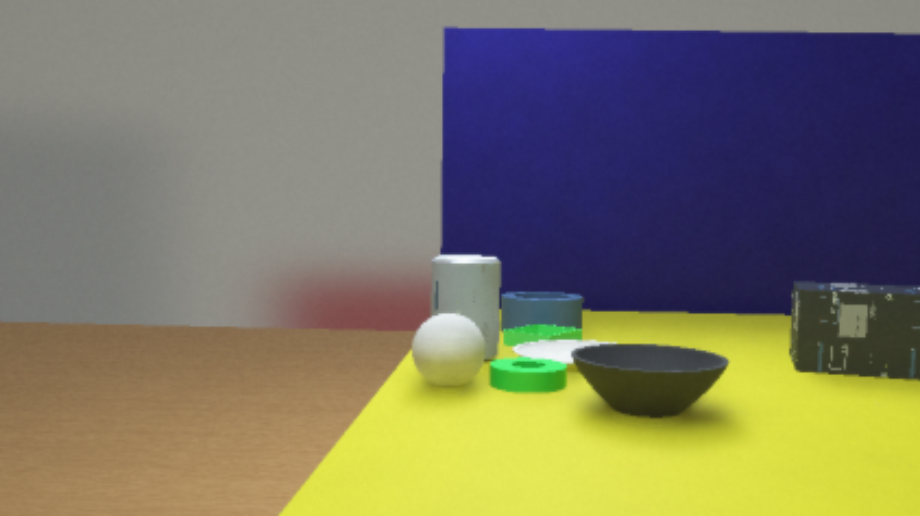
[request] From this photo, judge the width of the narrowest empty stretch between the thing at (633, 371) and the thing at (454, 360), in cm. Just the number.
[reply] 8.4
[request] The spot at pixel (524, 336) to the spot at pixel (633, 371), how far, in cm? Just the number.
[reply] 34.9
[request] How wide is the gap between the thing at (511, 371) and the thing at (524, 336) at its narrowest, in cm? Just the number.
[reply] 14.7
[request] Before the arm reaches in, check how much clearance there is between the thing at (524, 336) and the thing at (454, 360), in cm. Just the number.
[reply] 18.8
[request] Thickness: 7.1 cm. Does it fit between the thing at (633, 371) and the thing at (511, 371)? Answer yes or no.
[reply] no
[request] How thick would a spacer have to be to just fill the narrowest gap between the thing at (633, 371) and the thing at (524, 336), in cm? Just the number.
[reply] 20.8
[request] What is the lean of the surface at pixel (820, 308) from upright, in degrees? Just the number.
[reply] 0
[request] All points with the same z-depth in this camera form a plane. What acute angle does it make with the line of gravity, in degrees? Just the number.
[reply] 3
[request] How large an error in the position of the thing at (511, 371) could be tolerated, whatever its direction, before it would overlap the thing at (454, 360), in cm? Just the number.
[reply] 0.8
